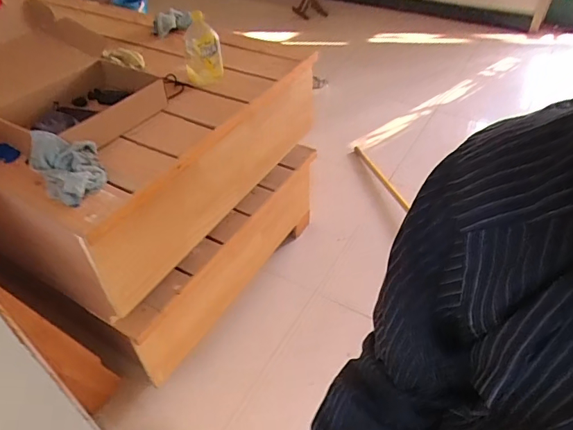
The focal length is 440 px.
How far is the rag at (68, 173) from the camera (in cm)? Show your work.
Endpoints: (32, 167), (104, 167)
Real span ~ 15.7 cm
Span in pixels = 104 - 32 = 72 px
Depth = focal length * real span / span in pixels = 440 * 15.7 / 72 = 95.9 cm
